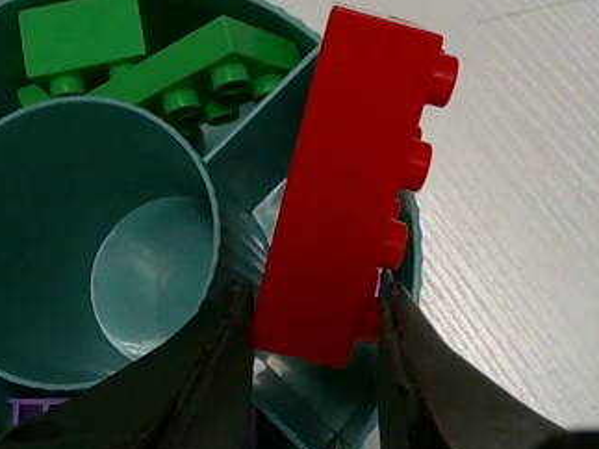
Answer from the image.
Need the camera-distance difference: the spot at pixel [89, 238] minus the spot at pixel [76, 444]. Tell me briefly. The spot at pixel [89, 238] is 16.3 centimeters farther back.
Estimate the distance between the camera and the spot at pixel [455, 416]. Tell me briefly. 8.0 centimeters from the camera.
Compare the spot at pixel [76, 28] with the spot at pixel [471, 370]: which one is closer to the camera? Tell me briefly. Looks like the spot at pixel [471, 370].
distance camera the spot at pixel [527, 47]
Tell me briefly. It's roughly 27.6 centimeters from the lens.
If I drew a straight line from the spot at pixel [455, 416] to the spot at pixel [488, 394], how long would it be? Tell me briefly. Close to 1.0 centimeters.
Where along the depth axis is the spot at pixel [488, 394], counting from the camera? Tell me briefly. I'd estimate 8.9 centimeters.
